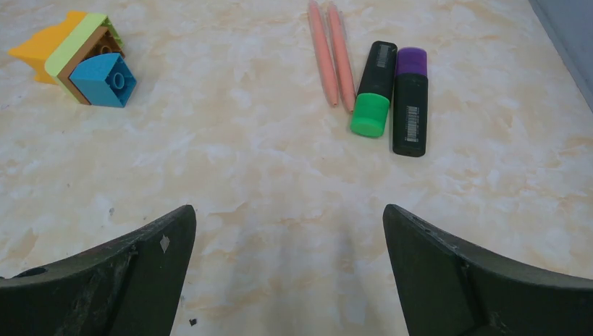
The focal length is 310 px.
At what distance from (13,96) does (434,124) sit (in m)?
0.366

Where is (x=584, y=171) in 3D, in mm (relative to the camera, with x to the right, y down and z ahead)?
(214, 2, 228)

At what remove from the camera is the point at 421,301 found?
10.5 cm

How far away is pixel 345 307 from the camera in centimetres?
18.4

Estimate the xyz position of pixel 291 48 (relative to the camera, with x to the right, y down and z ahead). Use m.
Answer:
(-0.005, -0.115, 0.302)

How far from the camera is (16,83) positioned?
0.935 ft

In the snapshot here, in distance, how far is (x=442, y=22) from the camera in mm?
319

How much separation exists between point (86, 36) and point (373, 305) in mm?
309

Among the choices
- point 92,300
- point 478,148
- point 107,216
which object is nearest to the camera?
point 92,300

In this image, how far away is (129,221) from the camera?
0.215 m

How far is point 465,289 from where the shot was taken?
78 millimetres

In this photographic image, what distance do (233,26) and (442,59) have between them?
0.208 meters

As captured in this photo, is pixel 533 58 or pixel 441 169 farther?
pixel 533 58

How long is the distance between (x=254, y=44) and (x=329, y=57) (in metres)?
0.077

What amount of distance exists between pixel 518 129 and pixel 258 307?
0.240 meters

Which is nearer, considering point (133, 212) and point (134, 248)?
point (134, 248)

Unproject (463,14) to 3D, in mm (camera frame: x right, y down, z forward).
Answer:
(175, -162, 325)

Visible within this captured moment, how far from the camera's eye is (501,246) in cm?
20.1

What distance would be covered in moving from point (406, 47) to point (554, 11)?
0.174 meters

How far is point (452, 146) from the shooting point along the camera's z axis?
0.791 feet

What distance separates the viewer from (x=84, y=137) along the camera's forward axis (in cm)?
25.3

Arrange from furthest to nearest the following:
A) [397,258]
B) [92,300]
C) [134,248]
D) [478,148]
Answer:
[478,148]
[397,258]
[134,248]
[92,300]
